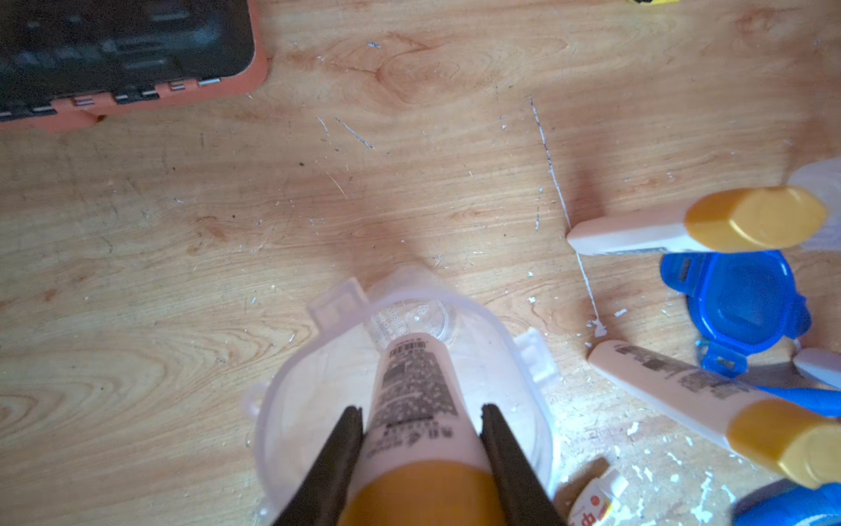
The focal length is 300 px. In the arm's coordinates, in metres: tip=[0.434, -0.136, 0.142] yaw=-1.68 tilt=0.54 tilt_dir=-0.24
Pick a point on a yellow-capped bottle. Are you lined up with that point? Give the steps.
Yellow-capped bottle: pixel (412, 392)
Where the gripper would land: (425, 421)
Gap right in the picture ≈ -0.004 m
Gap up in the picture ≈ 0.012 m
Picture right, in the arm's axes = (cos(yaw), sin(yaw)) = (cos(-1.68), sin(-1.68)) = (-0.109, -0.994)
Picture up, in the arm's axes = (-sin(yaw), cos(yaw)) = (0.994, -0.109)
Move = gap right × picture right + gap up × picture up = -0.004 × (-0.109, -0.994) + 0.012 × (0.994, -0.109) = (0.012, 0.003) m
New position = tip + move = (0.434, -0.136) + (0.012, 0.003) = (0.446, -0.133) m
Length of the move = √(0.012² + 0.003²) = 0.012 m
Lined up (within 0.02 m)? 0.012 < 0.02, so yes
